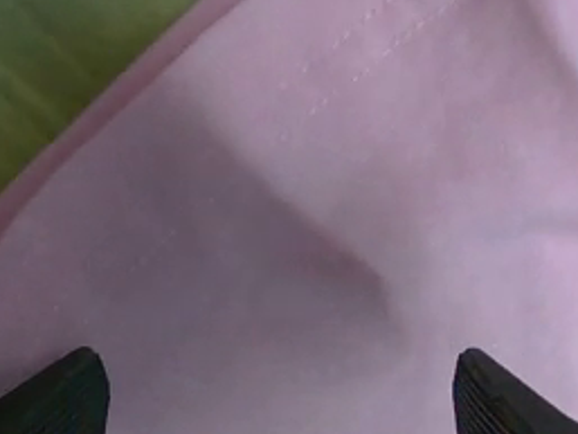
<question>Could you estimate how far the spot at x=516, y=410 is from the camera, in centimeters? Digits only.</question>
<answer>11.2</answer>
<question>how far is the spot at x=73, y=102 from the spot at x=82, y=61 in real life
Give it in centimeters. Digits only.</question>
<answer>0.7</answer>
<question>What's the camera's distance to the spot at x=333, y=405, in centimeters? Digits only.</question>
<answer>16.6</answer>
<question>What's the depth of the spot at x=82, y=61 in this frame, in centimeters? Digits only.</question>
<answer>14.7</answer>
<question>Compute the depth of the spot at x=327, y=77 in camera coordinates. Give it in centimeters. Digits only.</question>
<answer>14.8</answer>
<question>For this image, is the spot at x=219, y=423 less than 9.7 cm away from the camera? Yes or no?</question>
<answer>no</answer>
